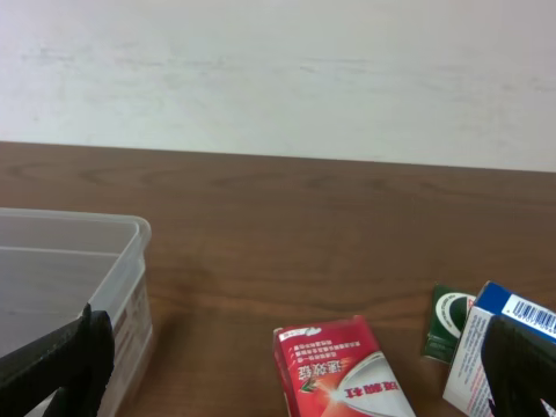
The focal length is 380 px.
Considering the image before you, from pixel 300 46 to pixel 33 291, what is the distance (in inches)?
17.02

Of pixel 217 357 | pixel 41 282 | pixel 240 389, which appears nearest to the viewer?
pixel 240 389

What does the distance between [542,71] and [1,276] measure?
2.215 feet

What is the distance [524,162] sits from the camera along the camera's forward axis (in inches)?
22.72

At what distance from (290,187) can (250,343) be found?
0.868 feet

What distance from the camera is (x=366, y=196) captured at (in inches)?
19.77

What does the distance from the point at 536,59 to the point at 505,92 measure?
0.055m

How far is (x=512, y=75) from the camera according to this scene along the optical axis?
0.515m

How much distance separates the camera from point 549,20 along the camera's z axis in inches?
18.76

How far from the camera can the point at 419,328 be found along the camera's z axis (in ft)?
1.020

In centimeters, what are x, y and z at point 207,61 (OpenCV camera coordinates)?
(-10.1, -21.4, 55.2)

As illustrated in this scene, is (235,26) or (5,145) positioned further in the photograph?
(5,145)

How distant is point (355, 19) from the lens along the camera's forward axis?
0.502 m

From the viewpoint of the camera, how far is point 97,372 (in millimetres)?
89

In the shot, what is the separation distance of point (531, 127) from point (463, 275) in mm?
328

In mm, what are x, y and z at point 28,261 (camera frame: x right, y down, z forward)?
(-193, 41, 299)

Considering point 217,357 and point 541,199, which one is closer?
point 217,357

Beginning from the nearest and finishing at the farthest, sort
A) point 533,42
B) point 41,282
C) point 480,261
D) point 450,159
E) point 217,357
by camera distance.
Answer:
point 217,357 < point 41,282 < point 480,261 < point 533,42 < point 450,159

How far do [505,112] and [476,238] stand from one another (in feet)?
0.792

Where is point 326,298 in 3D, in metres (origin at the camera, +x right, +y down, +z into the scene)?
(0.044, 0.082, 0.341)

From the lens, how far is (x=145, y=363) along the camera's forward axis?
0.283 meters

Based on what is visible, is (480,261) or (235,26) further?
(235,26)

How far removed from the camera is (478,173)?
0.573 metres
